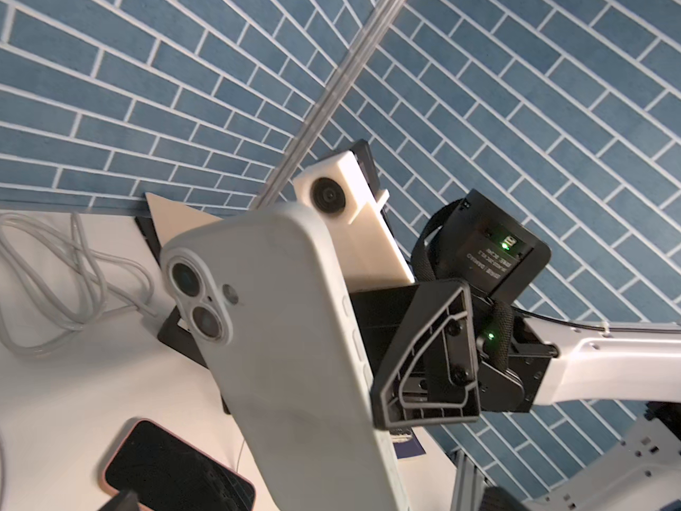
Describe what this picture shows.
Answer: A robot arm with a black gripper is next to a phone in a pale case above a white surface, with another phone, a white cable and blue brick-patterned walls around it.
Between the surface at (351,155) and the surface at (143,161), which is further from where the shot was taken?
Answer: The surface at (143,161).
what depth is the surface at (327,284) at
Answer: 10.3 centimetres.
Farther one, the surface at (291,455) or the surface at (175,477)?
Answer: The surface at (175,477).
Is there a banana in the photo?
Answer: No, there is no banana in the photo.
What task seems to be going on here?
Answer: A robot seems to be handling a phone at a white work surface.
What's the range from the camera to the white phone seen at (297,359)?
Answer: 11.5 centimetres.
